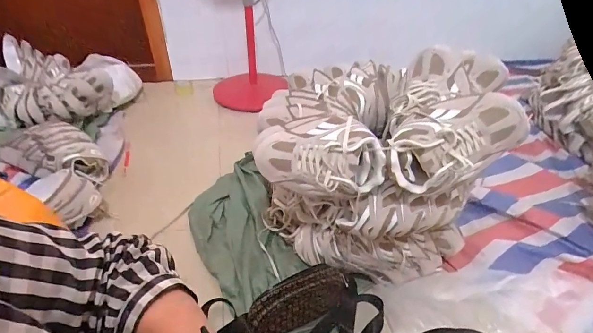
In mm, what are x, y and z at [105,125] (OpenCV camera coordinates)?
(-944, -200, 1649)

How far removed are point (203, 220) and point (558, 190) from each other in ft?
4.104

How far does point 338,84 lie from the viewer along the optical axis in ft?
2.583

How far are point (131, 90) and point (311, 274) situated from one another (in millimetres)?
1823

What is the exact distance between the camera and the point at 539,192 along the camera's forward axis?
117.3cm

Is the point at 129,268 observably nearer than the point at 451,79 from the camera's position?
Yes

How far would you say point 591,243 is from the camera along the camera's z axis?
3.234 ft

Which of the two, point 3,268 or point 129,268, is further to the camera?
point 129,268

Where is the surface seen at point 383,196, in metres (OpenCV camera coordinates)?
(0.185, 0.064, 0.711)

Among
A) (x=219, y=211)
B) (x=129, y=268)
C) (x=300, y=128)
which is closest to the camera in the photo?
(x=129, y=268)

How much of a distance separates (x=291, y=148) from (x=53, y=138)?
3.515 ft

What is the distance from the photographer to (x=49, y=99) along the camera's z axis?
1.483 meters

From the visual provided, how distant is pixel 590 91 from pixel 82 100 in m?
2.087

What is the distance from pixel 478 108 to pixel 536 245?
0.624 meters

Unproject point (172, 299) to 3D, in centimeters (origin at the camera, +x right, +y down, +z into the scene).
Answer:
(-10.1, 10.9, 27.3)

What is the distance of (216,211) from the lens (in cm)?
112.7

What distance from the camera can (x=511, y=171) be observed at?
1281 millimetres

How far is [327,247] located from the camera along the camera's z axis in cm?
85.1

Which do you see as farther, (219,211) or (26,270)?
(219,211)

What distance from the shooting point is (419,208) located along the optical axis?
69.7 centimetres

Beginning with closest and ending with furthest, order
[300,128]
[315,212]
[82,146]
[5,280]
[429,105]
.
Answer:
1. [5,280]
2. [429,105]
3. [300,128]
4. [315,212]
5. [82,146]

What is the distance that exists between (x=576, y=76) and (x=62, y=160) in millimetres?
1976

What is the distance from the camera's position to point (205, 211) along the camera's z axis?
3.804 ft
